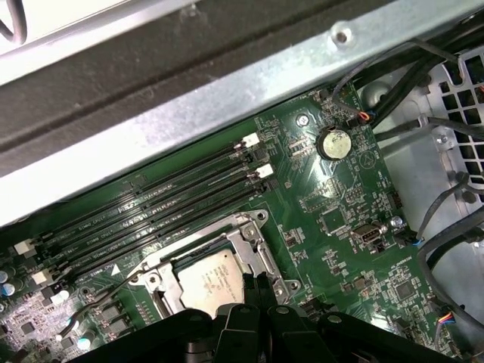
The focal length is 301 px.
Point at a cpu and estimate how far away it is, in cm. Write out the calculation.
Position in the image: (210, 277)
Opposite edges: (182, 300), (241, 271)
Size in pixels = sqrt((241 - 182)**2 + (300 - 271)**2) = 66 px
Actual size ~ 4.4 cm
Distance = focal length * actual size / size in pixels = 301 * 4.4 / 66 = 20.1 cm
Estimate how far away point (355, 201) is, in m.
0.22
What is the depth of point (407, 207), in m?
0.24
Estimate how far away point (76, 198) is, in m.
0.19
